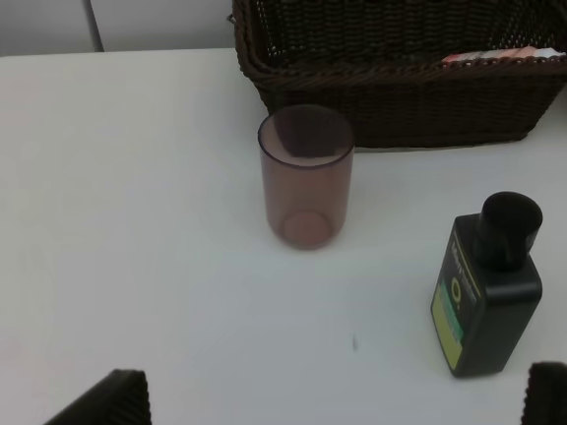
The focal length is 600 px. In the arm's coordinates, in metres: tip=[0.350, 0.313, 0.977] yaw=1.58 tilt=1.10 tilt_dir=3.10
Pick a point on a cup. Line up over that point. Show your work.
Cup: at (306, 174)
Spot straight below the gripper: below the image
Gap right in the image: about 0.006 m
Gap up in the image: about 0.236 m
Image right, in the arm's axes = (cos(yaw), sin(yaw)) = (cos(1.58), sin(1.58)) = (-0.009, 1.000)
Image up, in the arm's axes = (-sin(yaw), cos(yaw)) = (-1.000, -0.009)
Move = gap right * image right + gap up * image up = 0.006 * (-0.009, 1.000) + 0.236 * (-1.000, -0.009) = (-0.236, 0.004) m
New position = tip + move = (0.350, 0.313) + (-0.236, 0.004) = (0.114, 0.317) m
Distance to move = sqrt((-0.236)^2 + 0.004^2) = 0.236 m
Lined up already (within 0.02 m)? 0.236 >= 0.02, so no
